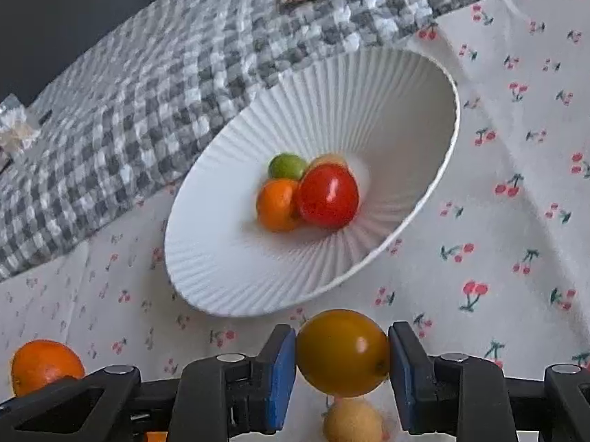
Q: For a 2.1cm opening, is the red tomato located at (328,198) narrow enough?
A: no
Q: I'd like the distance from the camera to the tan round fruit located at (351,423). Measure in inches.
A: about 8.5in
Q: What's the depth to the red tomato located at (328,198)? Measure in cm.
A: about 29.8cm
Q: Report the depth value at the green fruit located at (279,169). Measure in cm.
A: about 34.8cm
